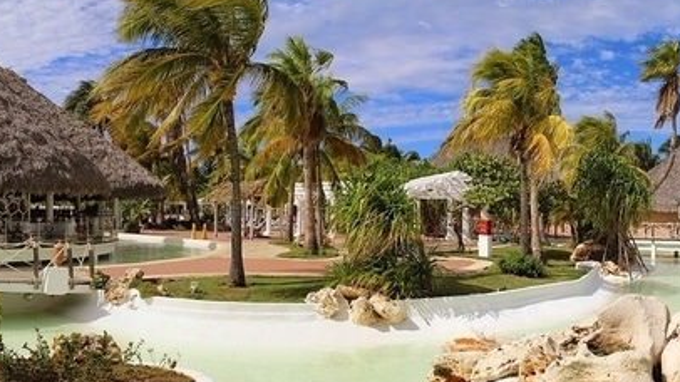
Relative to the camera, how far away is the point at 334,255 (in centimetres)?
2525

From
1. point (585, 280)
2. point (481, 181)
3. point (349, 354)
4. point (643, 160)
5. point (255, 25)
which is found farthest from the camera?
point (643, 160)

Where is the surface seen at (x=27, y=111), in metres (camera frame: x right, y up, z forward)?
(-8.28, 2.11, 21.64)

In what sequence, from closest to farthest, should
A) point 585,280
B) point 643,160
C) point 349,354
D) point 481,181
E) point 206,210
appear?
point 349,354, point 585,280, point 481,181, point 206,210, point 643,160

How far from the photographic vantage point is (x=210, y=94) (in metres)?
16.6

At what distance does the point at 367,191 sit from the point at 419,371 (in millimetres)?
4658

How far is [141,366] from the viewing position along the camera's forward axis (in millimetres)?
10485

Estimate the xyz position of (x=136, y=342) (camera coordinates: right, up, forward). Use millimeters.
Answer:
(-3406, -2531, 13806)

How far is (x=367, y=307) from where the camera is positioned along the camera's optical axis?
14571 millimetres

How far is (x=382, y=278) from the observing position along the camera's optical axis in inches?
602

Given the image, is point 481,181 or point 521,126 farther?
point 481,181

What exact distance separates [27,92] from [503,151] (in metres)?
22.6

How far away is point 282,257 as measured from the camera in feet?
81.9

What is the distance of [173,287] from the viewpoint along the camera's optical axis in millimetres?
16189

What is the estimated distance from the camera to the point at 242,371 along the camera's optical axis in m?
11.9

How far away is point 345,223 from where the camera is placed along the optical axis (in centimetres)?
1584

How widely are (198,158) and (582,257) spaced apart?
12.9 metres

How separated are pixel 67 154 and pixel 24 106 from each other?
220 centimetres

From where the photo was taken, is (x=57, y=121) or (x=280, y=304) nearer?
(x=280, y=304)

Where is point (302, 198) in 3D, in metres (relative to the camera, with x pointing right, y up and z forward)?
(-1.52, -0.29, 33.05)

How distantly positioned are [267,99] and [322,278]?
4151 mm

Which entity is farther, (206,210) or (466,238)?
(206,210)

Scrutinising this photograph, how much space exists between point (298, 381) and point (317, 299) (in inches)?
133
